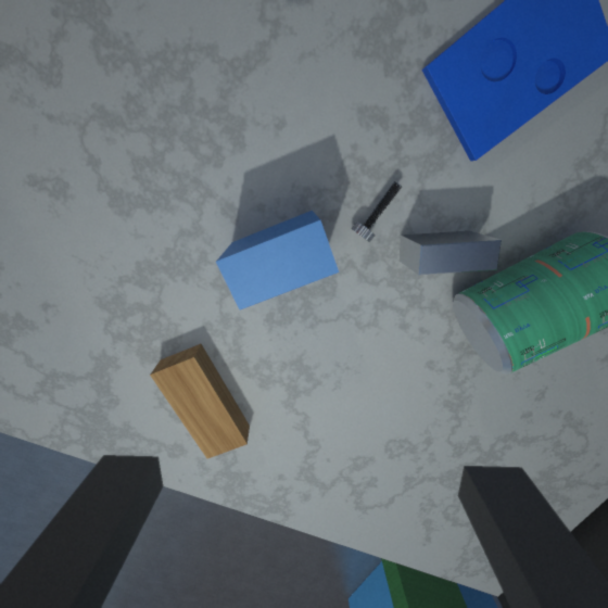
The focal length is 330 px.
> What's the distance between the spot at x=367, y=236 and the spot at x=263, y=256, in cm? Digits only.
9.4
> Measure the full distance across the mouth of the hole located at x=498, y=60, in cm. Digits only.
2.6
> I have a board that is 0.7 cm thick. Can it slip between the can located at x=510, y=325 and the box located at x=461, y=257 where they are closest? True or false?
true
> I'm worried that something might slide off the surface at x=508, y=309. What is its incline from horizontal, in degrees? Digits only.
46
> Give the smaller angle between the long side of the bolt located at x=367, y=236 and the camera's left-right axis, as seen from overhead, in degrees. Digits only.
55
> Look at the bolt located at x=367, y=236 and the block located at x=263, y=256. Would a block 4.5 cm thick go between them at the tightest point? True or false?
false
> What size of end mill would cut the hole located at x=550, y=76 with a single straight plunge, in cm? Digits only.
2.2
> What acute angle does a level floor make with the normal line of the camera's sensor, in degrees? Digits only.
69
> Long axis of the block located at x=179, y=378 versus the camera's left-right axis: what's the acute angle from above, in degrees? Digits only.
68
